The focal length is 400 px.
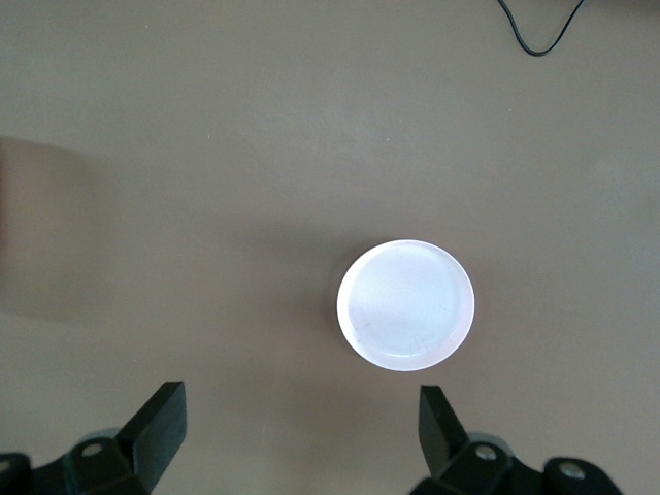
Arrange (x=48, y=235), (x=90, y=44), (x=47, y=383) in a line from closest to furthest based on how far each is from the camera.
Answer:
(x=90, y=44) → (x=48, y=235) → (x=47, y=383)

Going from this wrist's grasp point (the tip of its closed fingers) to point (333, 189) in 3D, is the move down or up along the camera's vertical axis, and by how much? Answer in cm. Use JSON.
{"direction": "up", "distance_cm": 14.1}

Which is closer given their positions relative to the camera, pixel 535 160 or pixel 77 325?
pixel 535 160

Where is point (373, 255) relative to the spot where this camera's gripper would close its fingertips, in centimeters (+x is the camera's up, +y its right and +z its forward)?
(5.2, 6.7, 37.8)

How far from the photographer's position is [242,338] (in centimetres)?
58.5

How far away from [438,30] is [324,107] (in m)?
0.173

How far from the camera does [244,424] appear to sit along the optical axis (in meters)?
0.609

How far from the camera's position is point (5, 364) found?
61.8 centimetres

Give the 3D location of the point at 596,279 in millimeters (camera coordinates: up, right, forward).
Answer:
(-42, 360, 539)

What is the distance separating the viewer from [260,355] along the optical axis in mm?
588

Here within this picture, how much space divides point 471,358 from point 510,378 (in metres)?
0.065

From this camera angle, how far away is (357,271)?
54.6 cm

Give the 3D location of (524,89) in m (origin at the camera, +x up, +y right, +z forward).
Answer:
(0.205, 0.245, 0.506)

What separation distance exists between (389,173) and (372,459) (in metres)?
0.427

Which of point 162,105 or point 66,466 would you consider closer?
point 66,466

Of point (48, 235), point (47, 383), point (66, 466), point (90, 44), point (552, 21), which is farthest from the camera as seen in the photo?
point (47, 383)

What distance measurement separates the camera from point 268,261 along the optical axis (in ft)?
1.850

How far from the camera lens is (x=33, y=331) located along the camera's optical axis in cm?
60.6

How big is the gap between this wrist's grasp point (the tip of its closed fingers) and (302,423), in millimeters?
485

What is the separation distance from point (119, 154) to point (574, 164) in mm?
615

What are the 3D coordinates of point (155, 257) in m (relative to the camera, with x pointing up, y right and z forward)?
(-0.012, -0.256, 0.573)

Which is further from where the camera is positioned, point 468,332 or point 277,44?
point 468,332

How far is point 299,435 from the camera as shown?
1.987 feet

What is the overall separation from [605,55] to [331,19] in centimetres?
34.7

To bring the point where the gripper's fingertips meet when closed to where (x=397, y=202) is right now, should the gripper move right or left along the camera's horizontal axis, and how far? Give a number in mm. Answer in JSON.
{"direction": "right", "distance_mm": 98}

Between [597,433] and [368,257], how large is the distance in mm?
426

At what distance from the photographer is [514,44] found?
0.498m
